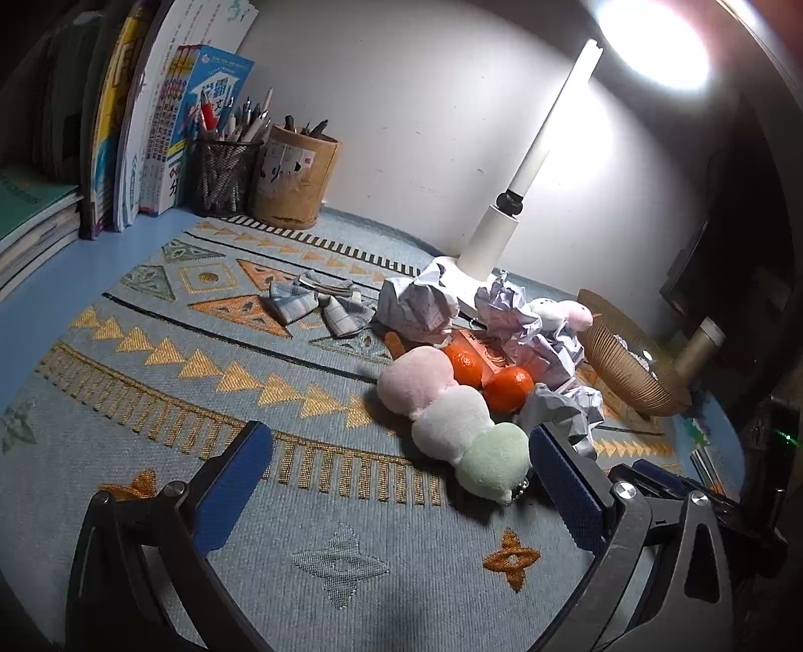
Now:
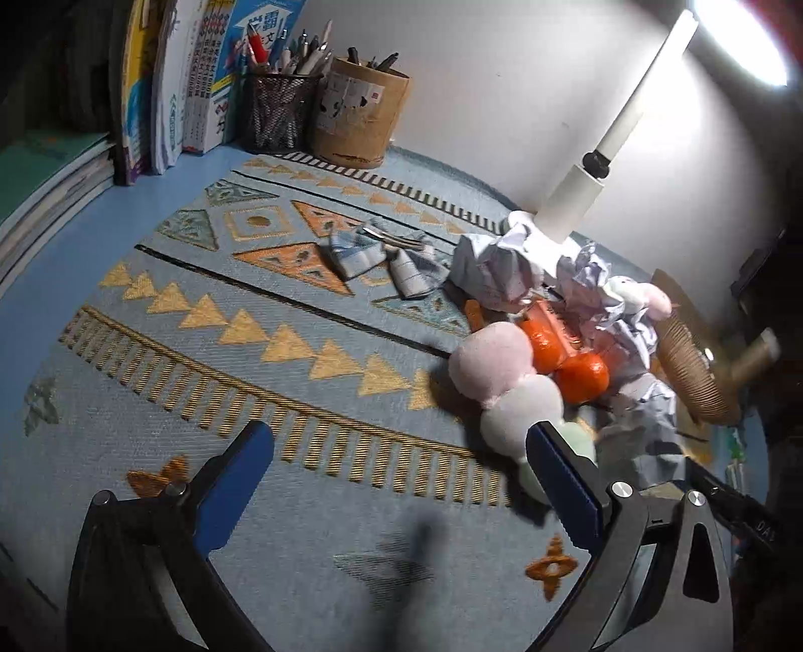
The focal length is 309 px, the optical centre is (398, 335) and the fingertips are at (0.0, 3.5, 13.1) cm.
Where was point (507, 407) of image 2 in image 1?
[433, 416]
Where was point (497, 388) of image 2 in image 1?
[420, 400]
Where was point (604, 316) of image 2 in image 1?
[522, 333]
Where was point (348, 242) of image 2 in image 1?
[286, 292]
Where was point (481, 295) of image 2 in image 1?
[403, 328]
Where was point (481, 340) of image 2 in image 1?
[402, 362]
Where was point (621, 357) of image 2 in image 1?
[543, 367]
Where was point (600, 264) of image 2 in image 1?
[514, 288]
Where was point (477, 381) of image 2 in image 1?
[401, 397]
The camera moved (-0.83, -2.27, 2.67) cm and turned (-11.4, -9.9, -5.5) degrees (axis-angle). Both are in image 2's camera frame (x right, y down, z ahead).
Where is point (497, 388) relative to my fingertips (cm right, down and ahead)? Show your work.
Match in image 1: (420, 400)
Lens distortion: small
Without the rotation = (420, 400) rotated by (11.4, 9.9, 5.5) degrees = (470, 343)
Shift in y = 343 - 388 = -45 px
Pixels from centre = 343 - 335 = 8 px
Depth = (focal length * move down - pixels from centre * move ahead) / shift = (309 * (-2.27) - 8 * 2.67) / (-45) = (-701.43 - 21.36) / (-45) = -722.79 / (-45) = 16.1 cm
Right of the camera: about 5.4 cm
Down from the camera: about 2.9 cm
From the fingertips = (right, down, depth) - fingertips = (5.4, 2.9, 16.1) - (0.0, 3.5, 13.1) = (5.4, -0.6, 3.0) cm
Is that point where the fingertips would close? no
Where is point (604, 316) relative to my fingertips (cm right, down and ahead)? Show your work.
Match in image 1: (522, 333)
Lens distortion: too large to triangulate
Depth: about 20.4 cm
Right of the camera: about 16.2 cm
Down from the camera: about -1.5 cm
From the fingertips = (right, down, depth) - fingertips = (16.2, -1.5, 20.4) - (0.0, 3.5, 13.1) = (16.2, -5.0, 7.3) cm
Is that point where the fingertips would close? no
